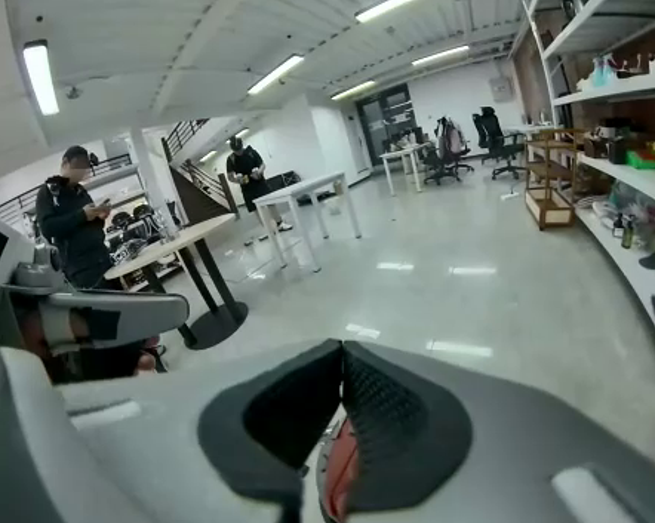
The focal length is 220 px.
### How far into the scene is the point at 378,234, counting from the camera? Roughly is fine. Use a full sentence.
Looking through the camera, the point at 378,234 is about 2.4 metres away.

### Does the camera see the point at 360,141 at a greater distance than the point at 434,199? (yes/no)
Yes

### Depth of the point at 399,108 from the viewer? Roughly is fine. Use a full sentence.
The distance between the lens and the point at 399,108 is 4.7 metres.

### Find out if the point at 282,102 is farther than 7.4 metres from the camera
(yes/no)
No

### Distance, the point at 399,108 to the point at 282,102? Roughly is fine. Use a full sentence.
The Euclidean distance from the point at 399,108 to the point at 282,102 measures 3.0 metres.

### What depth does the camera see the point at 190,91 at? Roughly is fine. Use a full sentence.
The camera sees the point at 190,91 at a depth of 2.8 metres.

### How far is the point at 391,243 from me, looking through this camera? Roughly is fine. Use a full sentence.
The scene depth at the point at 391,243 is 2.1 metres.

